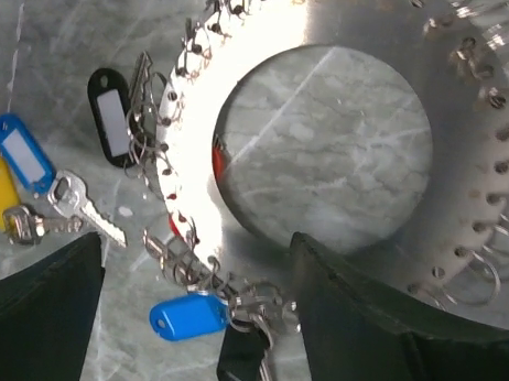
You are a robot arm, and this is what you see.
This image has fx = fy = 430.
Prompt: From the camera's perspective, is 'to the left of the black-tagged key at <237, 360>' a wrong description of where the loose blue-tagged key at <23, 151> is?
Response: No

Prompt: If this photo were rotated 90 degrees counterclockwise, would the loose blue-tagged key at <23, 151> be below or above the black-tagged key at <237, 360>?
Response: Below

